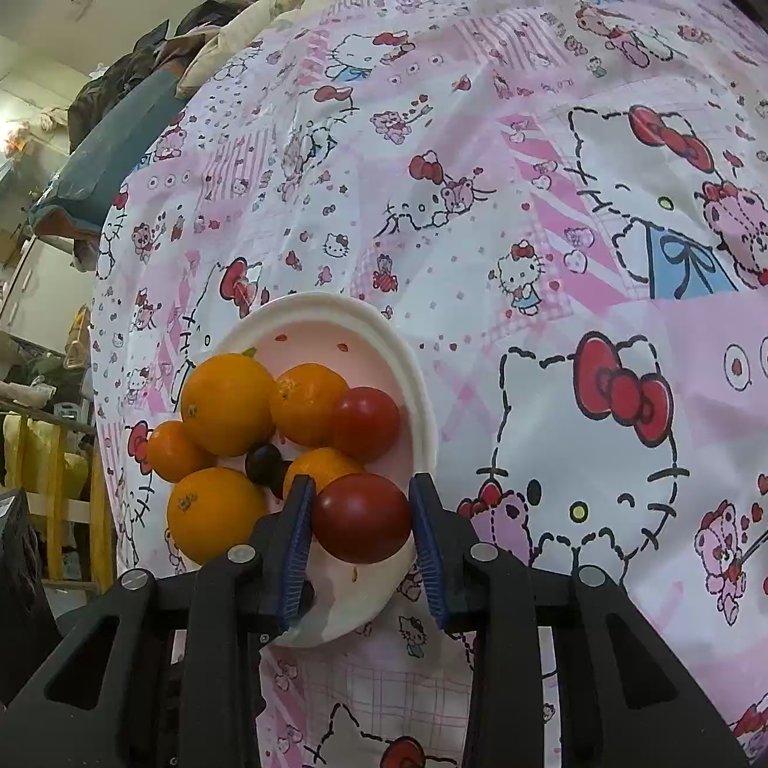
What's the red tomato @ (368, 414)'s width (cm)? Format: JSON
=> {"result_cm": 2.9}
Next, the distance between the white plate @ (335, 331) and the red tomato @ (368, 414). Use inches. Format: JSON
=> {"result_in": 2.6}
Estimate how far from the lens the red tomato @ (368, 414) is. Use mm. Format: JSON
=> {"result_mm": 152}
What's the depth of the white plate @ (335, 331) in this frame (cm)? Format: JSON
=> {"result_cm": 19.8}
